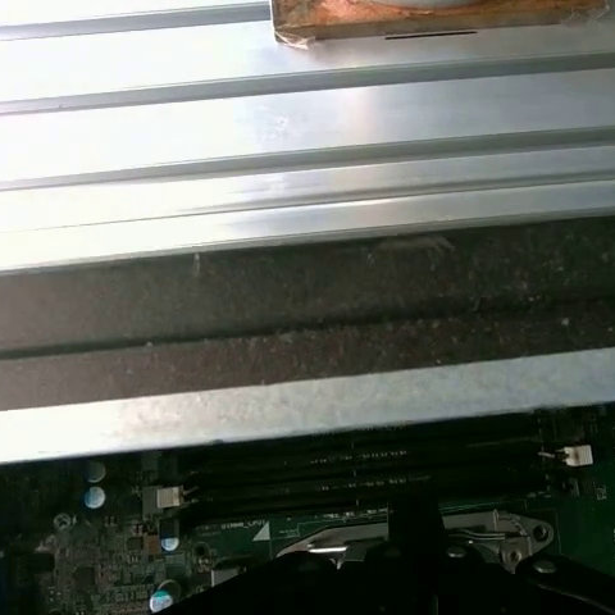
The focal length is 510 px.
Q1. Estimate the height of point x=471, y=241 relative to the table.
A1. It's 6.7in up.

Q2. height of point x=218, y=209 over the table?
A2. Its height is 0.0in.

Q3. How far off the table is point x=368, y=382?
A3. It's 6.7in up.

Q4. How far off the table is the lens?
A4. The camera is at 8.6in.

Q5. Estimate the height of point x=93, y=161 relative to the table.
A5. It's 0.0in up.

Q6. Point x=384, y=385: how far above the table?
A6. It's 6.7in up.

